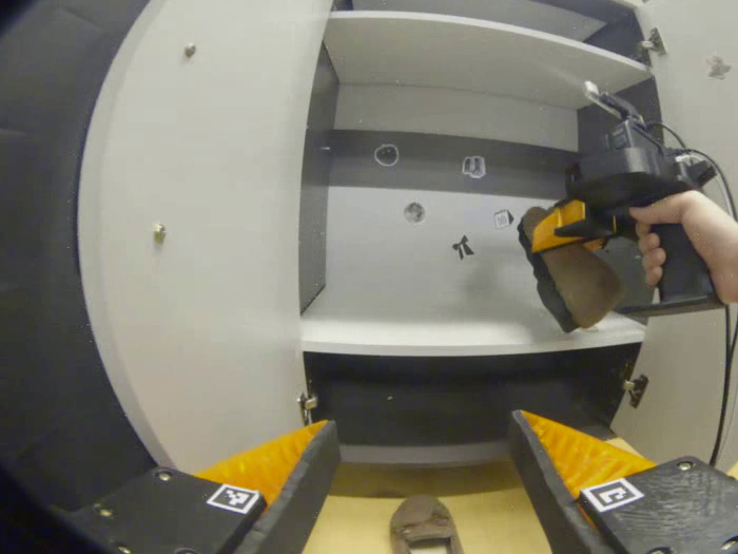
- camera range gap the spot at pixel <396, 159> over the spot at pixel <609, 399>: 162 millimetres
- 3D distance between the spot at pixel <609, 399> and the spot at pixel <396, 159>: 612 millimetres
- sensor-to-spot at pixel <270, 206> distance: 267 millimetres
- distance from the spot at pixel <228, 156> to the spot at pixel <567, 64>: 516 millimetres
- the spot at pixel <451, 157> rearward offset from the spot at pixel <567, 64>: 219 millimetres
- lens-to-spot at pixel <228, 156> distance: 184 millimetres
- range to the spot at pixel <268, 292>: 278 millimetres
